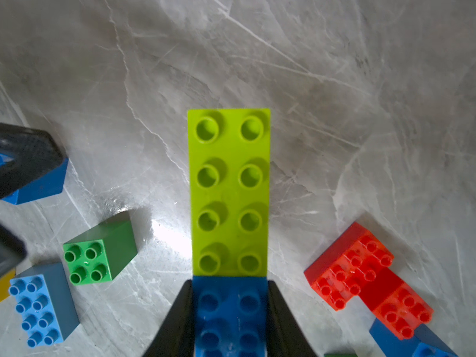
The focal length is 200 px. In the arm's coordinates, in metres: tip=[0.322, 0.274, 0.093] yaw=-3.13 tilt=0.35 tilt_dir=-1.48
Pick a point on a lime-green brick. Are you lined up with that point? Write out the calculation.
Lime-green brick: pixel (228, 134)
Spot straight below the gripper: (231, 292)
Gap right in the image ~ -0.001 m
Gap up in the image ~ 0.068 m
Image right, in the arm's axes = (cos(yaw), sin(yaw)) = (cos(-3.13), sin(-3.13)) = (-1.000, -0.012)
Image up, in the arm's axes = (-sin(yaw), cos(yaw)) = (0.012, -1.000)
Move = gap right * image right + gap up * image up = -0.001 * (-1.000, -0.012) + 0.068 * (0.012, -1.000) = (0.002, -0.068) m
Target = tip + move = (0.322, 0.274) + (0.002, -0.068) = (0.324, 0.206) m
Length of the move = sqrt(0.002**2 + (-0.068)**2) = 0.068 m
Lined up (within 0.02 m)? 0.068 >= 0.02, so no
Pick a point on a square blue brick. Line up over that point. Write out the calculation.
Square blue brick: pixel (424, 345)
Spot straight below the gripper: (231, 292)
Gap right in the image ~ 0.142 m
Gap up in the image ~ -0.071 m
Image right, in the arm's axes = (cos(yaw), sin(yaw)) = (cos(-3.13), sin(-3.13)) = (-1.000, -0.012)
Image up, in the arm's axes = (-sin(yaw), cos(yaw)) = (0.012, -1.000)
Move = gap right * image right + gap up * image up = 0.142 * (-1.000, -0.012) + (-0.071) * (0.012, -1.000) = (-0.143, 0.069) m
Target = tip + move = (0.322, 0.274) + (-0.143, 0.069) = (0.179, 0.343) m
Length of the move = sqrt((-0.143)**2 + 0.069**2) = 0.159 m
Lined up already (within 0.02 m)? 0.159 >= 0.02, so no
